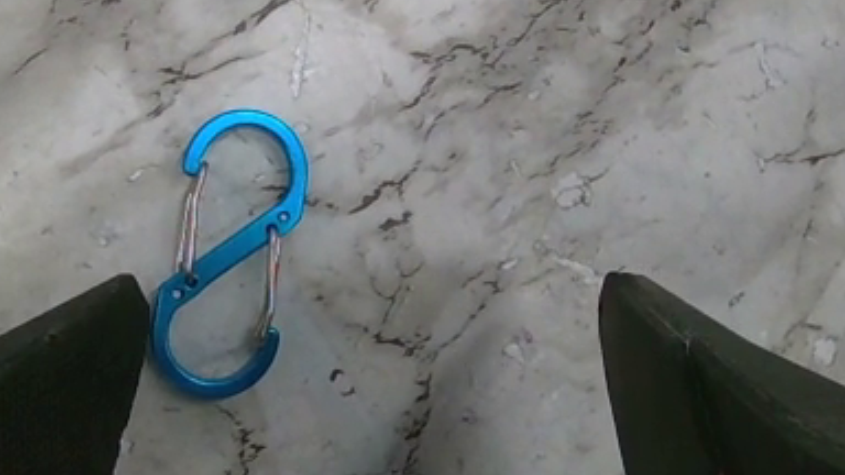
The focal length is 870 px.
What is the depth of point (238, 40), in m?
0.16
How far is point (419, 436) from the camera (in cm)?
16.7
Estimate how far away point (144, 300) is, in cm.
14.9
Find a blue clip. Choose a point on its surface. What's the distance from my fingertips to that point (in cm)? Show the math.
Where the fingertips would meet: at (370, 295), depth ≈ 14.9 cm
Blue clip: at (192, 275), depth ≈ 15.3 cm
Ahead = object depth - fingertip depth = 15.3 - 14.9 = 0.4 cm
Right of the fingertips ≈ -3.2 cm
Down from the fingertips ≈ -0.3 cm
Straight-line distance = √(ahead² + right² + down²) = √(0.4² + (-3.2)² + (-0.3)²) = 3.2 cm
